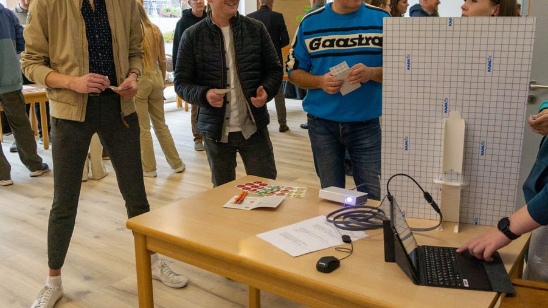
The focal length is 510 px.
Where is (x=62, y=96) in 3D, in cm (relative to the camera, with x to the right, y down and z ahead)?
(-84, -23, 206)

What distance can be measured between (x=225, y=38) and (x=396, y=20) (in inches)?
45.8

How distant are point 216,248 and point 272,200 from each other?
372mm

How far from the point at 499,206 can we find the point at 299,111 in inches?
247

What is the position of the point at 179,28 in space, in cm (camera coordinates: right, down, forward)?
(-92, -123, 496)

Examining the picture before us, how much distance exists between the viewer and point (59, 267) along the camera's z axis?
236 centimetres

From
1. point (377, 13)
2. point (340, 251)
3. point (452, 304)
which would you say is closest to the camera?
point (452, 304)

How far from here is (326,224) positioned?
4.93 ft

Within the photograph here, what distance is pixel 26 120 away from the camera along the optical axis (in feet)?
14.4

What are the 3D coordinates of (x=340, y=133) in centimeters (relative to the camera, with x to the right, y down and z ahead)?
(29, -9, 218)

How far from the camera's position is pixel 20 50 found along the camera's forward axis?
4598 mm

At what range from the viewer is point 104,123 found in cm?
220

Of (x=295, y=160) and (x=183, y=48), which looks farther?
(x=295, y=160)

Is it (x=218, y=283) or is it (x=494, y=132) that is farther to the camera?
(x=218, y=283)

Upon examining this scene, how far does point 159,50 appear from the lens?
437cm

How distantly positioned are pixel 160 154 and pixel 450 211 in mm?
4163

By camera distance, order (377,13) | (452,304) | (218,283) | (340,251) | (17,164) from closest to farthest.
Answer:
(452,304), (340,251), (377,13), (218,283), (17,164)

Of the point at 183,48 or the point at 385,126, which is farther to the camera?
the point at 183,48

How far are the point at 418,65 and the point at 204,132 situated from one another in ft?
4.23

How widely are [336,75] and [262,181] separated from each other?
1.71 ft

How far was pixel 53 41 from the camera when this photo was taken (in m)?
2.08

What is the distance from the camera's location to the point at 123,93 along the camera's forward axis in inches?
84.6

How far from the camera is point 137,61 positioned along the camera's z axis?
2306mm
